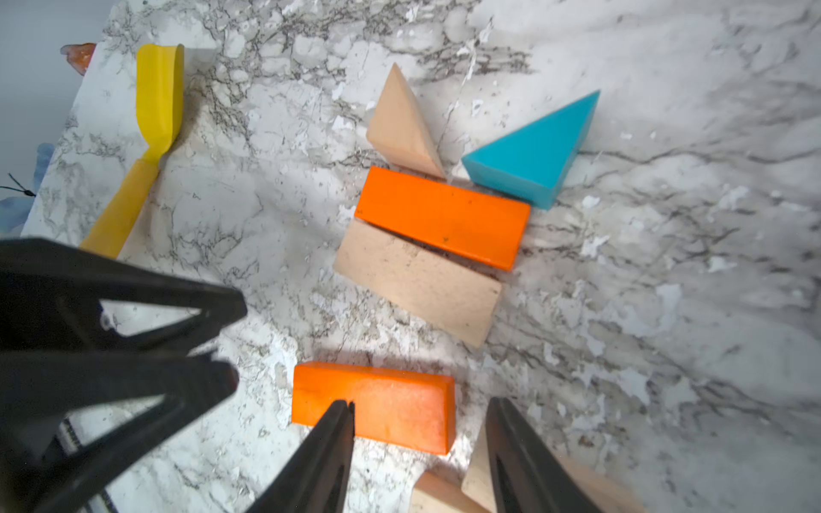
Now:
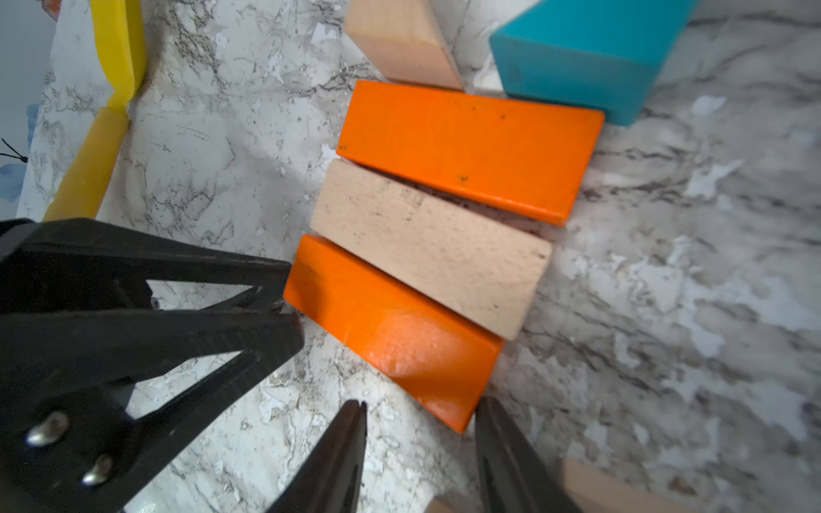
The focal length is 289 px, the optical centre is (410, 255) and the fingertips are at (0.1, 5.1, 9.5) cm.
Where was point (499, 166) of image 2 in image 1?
[468, 232]
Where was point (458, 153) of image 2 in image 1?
[441, 222]
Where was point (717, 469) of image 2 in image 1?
[605, 427]
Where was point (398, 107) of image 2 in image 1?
[401, 188]
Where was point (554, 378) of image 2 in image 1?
[507, 375]
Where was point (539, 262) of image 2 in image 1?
[494, 296]
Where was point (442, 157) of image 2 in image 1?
[431, 224]
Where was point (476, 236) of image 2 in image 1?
[454, 278]
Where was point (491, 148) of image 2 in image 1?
[463, 221]
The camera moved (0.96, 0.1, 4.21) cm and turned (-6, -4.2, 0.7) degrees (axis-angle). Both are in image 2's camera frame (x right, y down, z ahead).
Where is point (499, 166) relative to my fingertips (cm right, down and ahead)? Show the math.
Same point in image 1: (468, 232)
Lens distortion: small, but non-square pixels can throw off triangulation
Estimated depth ≈ 8.4 cm
Right of the camera ≈ 2.6 cm
Down from the camera ≈ -2.4 cm
From the fingertips = (right, down, depth) - fingertips = (2.6, -2.4, 8.4) - (0.1, 5.1, 9.5) = (2.5, -7.5, -1.1) cm
Is that point where the fingertips would close? no
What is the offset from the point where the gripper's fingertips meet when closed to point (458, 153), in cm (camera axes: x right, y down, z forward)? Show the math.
Same point in image 1: (441, 222)
Lens distortion: small, but non-square pixels can throw off triangulation
Estimated depth ≈ 9.0 cm
Right of the camera ≈ 1.5 cm
Down from the camera ≈ -2.9 cm
From the fingertips = (right, down, depth) - fingertips = (1.5, -2.9, 9.0) - (0.1, 5.1, 9.5) = (1.4, -8.0, -0.5) cm
Is that point where the fingertips would close? no
